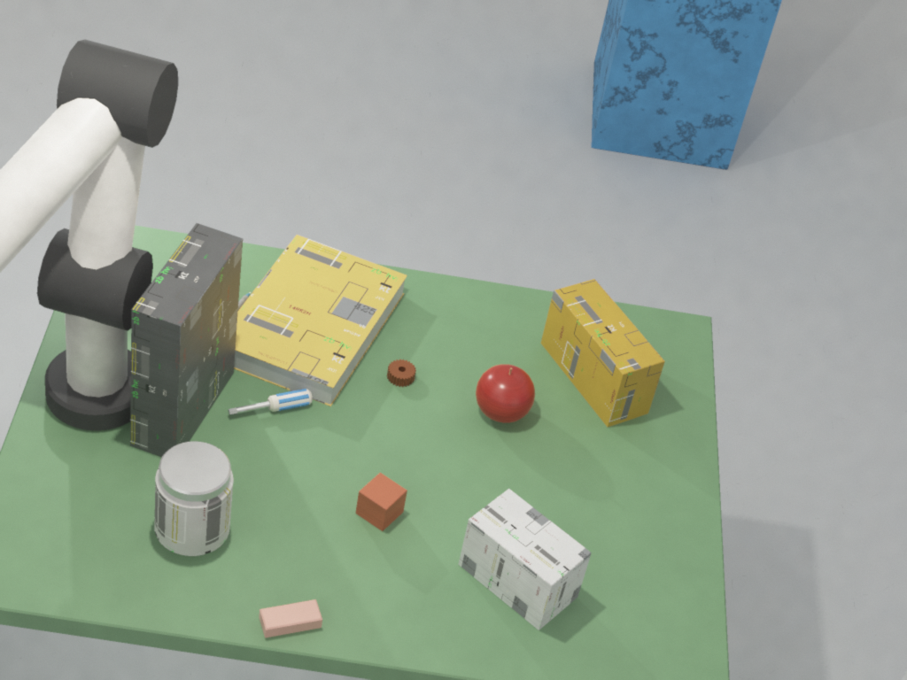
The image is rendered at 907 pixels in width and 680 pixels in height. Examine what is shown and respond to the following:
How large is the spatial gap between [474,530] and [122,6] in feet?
7.46

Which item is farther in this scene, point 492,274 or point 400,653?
point 492,274

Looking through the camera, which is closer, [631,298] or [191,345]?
[191,345]

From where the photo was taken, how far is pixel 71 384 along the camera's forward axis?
6.455ft

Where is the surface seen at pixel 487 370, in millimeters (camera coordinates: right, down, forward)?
(42, 38, 2059)

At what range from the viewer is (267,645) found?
70.44 inches

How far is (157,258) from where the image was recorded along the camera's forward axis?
7.228ft

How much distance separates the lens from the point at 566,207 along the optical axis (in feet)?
11.36

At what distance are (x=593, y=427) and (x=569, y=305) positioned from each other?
0.510 ft

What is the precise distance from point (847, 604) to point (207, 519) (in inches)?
54.12

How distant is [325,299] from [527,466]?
1.134ft

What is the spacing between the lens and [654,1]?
3.36 m

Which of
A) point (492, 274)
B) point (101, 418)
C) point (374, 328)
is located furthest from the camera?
point (492, 274)

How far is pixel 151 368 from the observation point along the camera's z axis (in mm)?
1863

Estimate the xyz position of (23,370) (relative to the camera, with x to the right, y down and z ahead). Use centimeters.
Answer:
(-75.2, 5.3, 292.0)

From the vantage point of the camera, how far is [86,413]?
1.95 m

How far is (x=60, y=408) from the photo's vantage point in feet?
6.42

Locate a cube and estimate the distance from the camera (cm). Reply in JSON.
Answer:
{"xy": [381, 501], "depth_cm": 190.3}

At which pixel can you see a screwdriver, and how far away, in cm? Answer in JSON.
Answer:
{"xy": [278, 402], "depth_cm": 202.3}
